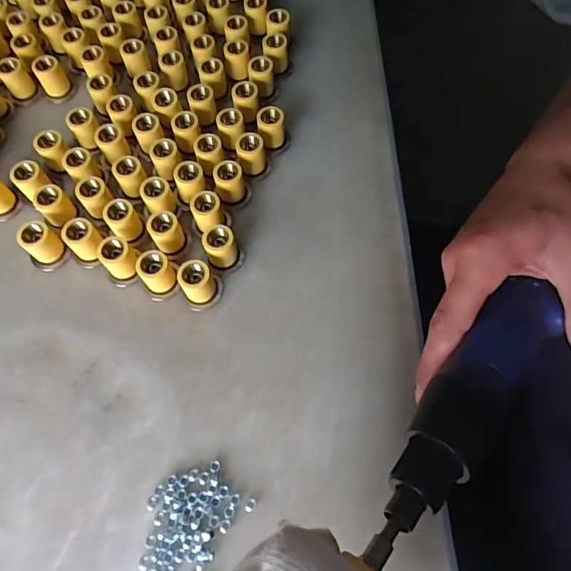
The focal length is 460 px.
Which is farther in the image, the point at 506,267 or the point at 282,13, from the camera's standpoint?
the point at 282,13

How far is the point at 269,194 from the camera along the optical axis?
0.37 metres

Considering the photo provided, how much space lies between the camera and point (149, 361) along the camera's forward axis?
32.5 cm

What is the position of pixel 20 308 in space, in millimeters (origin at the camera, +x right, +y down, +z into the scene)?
(-196, 15, 339)

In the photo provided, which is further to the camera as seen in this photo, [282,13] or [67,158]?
[282,13]

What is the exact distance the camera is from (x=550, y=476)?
0.35 metres

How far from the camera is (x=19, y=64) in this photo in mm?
384

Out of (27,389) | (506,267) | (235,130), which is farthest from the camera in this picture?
(235,130)

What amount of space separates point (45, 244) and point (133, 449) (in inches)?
6.16

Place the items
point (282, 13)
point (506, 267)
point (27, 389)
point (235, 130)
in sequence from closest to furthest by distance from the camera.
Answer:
point (506, 267) < point (27, 389) < point (235, 130) < point (282, 13)

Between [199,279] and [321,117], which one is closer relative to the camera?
[199,279]

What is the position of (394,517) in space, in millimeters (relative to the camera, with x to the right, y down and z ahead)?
(46, 97, 207)

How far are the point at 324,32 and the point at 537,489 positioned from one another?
0.44 meters

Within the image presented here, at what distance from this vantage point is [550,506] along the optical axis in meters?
0.35

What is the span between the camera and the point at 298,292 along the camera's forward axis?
343mm

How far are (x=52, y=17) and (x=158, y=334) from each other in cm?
31.4

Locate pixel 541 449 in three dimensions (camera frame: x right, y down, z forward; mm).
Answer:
(188, 118, 356)

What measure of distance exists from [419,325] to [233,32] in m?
0.30

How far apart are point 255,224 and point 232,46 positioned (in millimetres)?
170

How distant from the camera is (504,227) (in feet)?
0.82

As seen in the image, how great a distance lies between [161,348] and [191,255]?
0.08m

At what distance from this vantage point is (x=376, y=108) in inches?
16.05

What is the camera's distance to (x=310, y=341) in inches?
12.99
